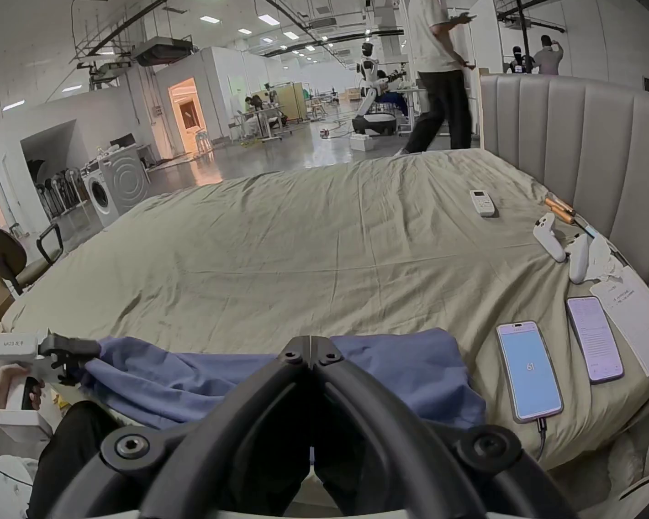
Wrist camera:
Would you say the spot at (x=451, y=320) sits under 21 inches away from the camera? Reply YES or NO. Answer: YES.
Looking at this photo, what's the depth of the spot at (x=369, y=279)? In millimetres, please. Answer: ~472 millimetres.
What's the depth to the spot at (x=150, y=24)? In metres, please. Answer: ~3.821 metres.
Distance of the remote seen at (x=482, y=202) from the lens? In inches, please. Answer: ~23.2 inches.
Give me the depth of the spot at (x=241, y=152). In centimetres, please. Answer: ~484.6 centimetres.
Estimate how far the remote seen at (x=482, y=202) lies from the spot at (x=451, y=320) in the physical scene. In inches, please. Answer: ~15.6 inches.
